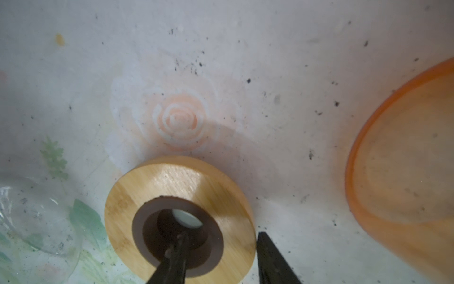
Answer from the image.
Q1. Along the gripper's forward direction, how far do the fingertips have left to the orange lid at column 405, row 160?
A1. It's 0.020 m.

Q2. How far must the end effector travel sideways and vertically to aim directly at the orange lid at column 405, row 160?
A2. 0.110 m right and 0.040 m up should do it.

